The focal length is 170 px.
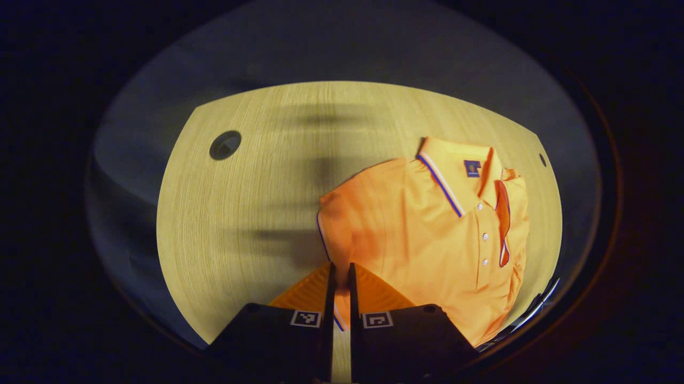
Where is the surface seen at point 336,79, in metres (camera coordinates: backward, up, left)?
(-0.246, 0.242, 0.010)

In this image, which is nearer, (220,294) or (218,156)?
(220,294)

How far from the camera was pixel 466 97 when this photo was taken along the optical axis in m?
0.246

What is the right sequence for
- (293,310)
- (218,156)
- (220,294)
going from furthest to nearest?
(218,156), (220,294), (293,310)

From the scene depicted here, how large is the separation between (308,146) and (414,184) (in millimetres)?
140

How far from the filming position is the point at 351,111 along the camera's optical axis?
22.7 centimetres

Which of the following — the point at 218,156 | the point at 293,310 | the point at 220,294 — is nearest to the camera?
the point at 293,310

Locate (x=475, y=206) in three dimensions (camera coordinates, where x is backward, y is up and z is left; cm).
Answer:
(-18.8, -1.8, -18.8)

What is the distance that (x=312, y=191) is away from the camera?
18.7 centimetres

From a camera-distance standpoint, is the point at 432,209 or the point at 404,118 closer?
the point at 432,209

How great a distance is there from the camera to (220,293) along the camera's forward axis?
136mm

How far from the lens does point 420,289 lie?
0.156m

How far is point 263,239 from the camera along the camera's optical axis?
0.165 metres

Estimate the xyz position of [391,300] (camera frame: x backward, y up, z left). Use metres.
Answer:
(-0.078, -0.069, -0.028)

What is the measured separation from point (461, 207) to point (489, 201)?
0.063m

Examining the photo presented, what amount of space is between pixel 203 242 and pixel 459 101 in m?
0.538

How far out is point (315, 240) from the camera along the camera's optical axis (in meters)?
0.171

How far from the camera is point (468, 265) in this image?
165mm

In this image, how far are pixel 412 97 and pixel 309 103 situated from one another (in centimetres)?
18.4

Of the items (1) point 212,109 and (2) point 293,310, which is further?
(1) point 212,109

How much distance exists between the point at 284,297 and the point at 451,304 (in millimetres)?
217

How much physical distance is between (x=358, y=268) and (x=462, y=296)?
0.177 meters

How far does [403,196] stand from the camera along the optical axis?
18.6 cm
